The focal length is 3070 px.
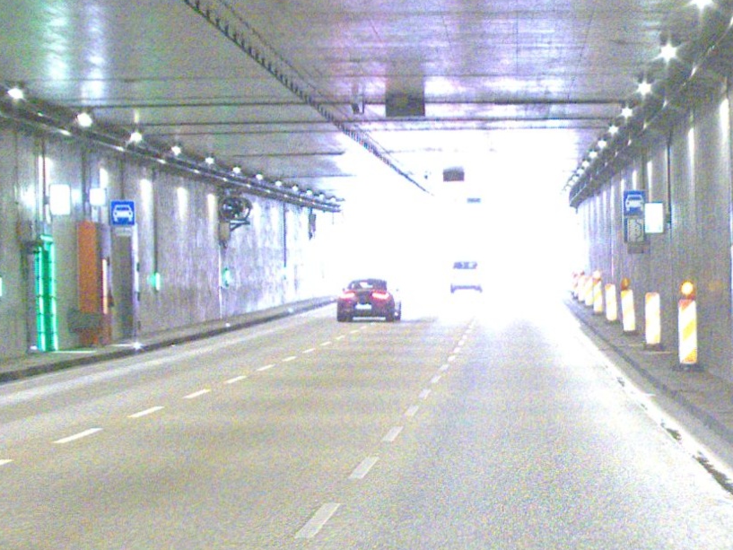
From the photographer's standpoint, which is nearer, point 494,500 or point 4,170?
point 494,500

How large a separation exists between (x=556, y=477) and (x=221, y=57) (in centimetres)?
2509

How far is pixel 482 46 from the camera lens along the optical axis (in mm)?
47148

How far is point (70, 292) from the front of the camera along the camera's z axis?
205 ft

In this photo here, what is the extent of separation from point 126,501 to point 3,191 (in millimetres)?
32849

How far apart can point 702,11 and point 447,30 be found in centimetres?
449

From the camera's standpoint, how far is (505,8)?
40.5 m

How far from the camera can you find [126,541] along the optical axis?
18712 mm

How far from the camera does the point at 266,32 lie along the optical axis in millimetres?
44393

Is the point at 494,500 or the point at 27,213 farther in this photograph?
the point at 27,213

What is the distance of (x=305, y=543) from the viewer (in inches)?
739

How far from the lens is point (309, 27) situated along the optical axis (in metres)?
43.2

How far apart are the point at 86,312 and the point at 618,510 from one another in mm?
42610

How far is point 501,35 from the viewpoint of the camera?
44.9 m

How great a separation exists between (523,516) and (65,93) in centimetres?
3945

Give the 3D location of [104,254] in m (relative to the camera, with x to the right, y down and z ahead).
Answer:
(-5.61, -0.44, 66.33)

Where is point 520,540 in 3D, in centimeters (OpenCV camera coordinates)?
(96, 163, 1896)

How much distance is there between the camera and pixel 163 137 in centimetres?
7358

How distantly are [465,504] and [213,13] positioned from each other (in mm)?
20081

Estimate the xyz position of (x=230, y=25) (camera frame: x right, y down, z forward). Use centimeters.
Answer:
(-189, -345, 4304)
